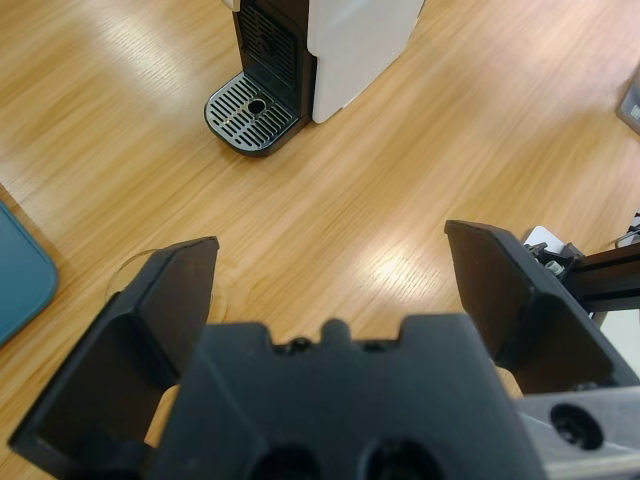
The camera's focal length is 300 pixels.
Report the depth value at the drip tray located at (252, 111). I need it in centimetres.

Approximately 31.6 centimetres.

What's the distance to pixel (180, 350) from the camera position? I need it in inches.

Pixel (180, 350) sits about 3.5 inches away.

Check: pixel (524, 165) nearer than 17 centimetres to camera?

no

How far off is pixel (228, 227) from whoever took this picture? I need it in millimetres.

I'd say 312 millimetres.

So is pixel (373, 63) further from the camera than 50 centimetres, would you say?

no

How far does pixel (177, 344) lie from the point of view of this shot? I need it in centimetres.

That's 8.8 centimetres.

